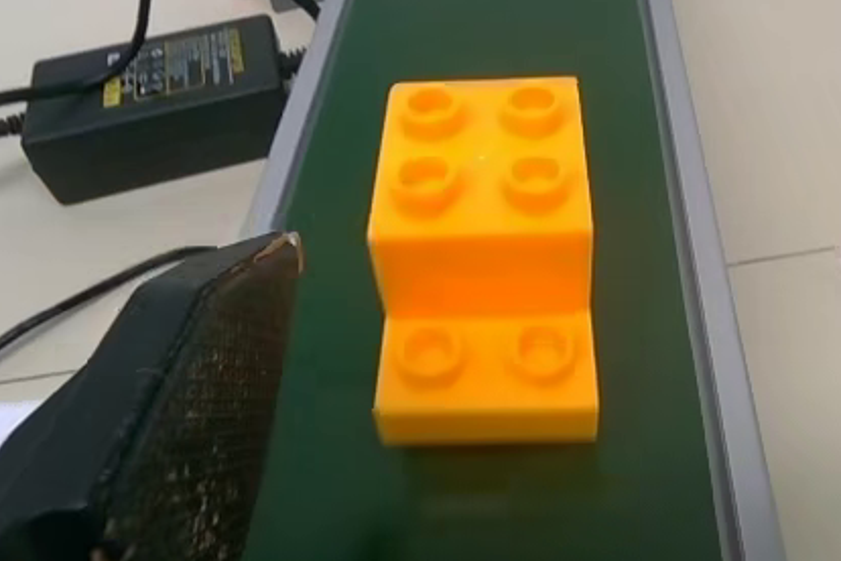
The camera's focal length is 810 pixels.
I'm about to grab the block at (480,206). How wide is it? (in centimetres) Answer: 3.1
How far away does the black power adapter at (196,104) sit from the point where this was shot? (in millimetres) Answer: 284
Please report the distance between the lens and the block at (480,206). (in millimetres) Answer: 117
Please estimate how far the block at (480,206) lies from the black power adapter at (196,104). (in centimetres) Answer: 20.1
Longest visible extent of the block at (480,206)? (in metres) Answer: 0.058
